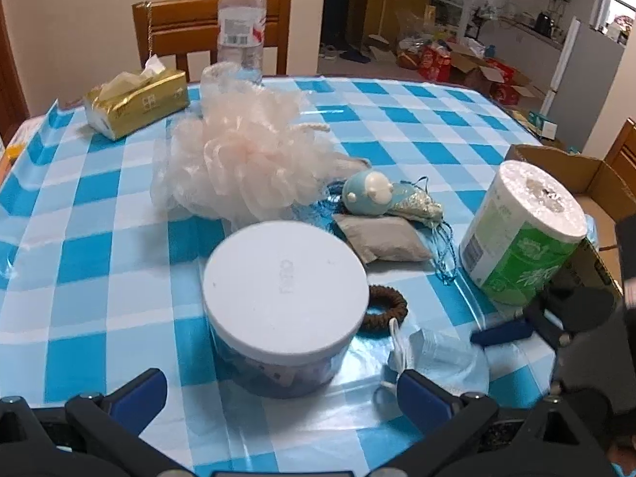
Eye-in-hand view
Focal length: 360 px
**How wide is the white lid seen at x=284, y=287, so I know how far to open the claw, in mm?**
Roughly 97 millimetres.

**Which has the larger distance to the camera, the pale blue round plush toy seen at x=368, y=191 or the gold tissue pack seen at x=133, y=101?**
The gold tissue pack.

